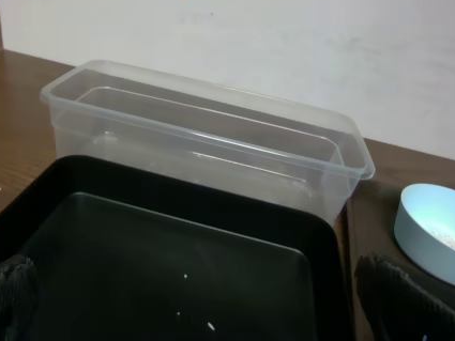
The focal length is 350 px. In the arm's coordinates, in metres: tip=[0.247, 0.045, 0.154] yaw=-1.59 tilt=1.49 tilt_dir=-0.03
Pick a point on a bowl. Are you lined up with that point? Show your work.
Bowl: at (448, 227)
Where the gripper would land if lowered straight down: below the image
Error right in the image: about 0.317 m
Error up in the image: about 0.227 m
Image right, in the arm's axes = (cos(yaw), sin(yaw)) = (cos(-1.59), sin(-1.59)) = (-0.019, -1.000)
Image up, in the arm's axes = (-sin(yaw), cos(yaw)) = (1.000, -0.019)
Move = error right * image right + error up * image up = 0.317 * (-0.019, -1.000) + 0.227 * (1.000, -0.019) = (0.221, -0.321) m
New position = tip + move = (0.247, 0.045) + (0.221, -0.321) = (0.468, -0.276) m
Distance to move = sqrt(0.221^2 + (-0.321)^2) = 0.390 m
Lined up (within 0.02 m)? 0.390 >= 0.02, so no
